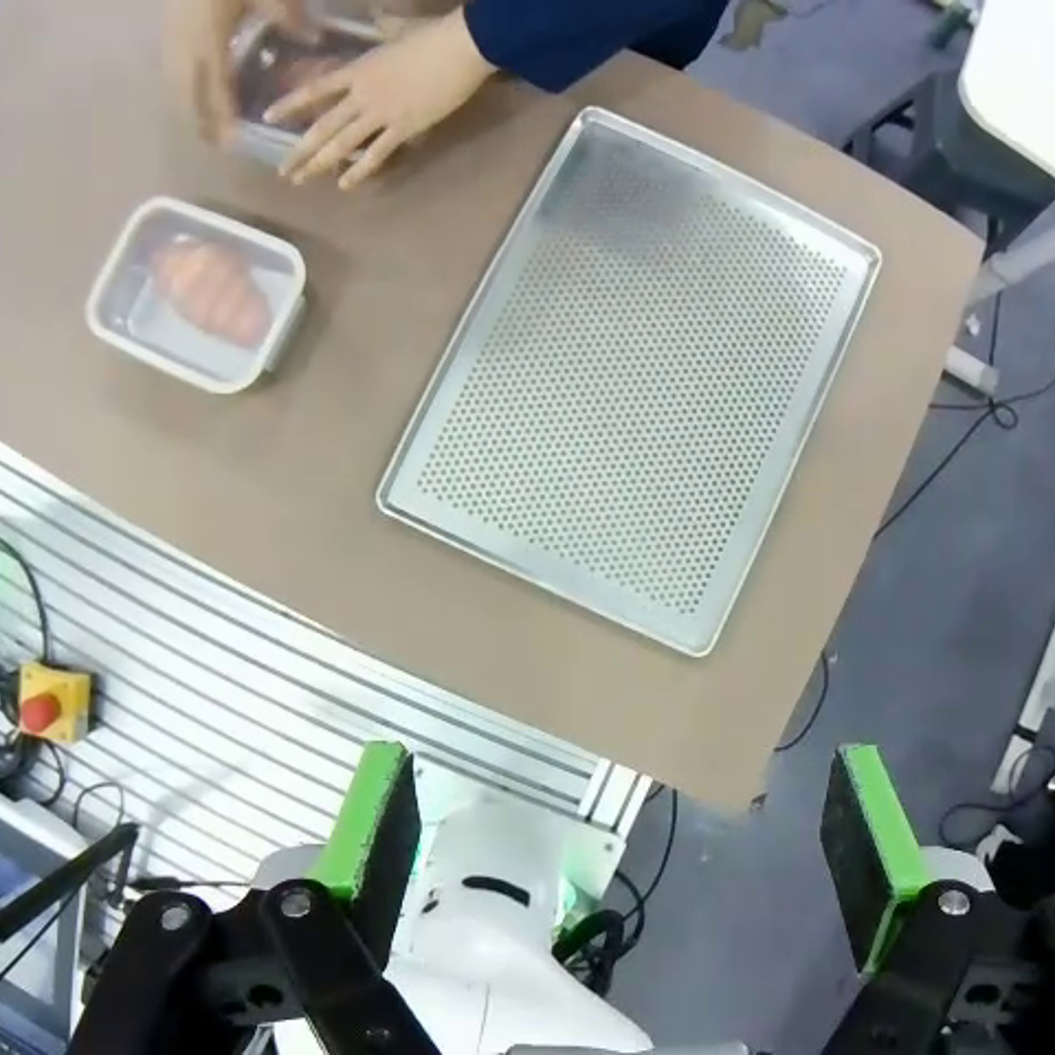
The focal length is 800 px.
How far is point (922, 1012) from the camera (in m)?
0.07
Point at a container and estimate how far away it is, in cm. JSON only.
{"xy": [196, 291], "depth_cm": 58.6}
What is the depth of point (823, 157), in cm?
68.1
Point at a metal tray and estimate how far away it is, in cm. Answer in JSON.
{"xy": [607, 429], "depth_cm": 66.0}
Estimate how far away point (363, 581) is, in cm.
63.9
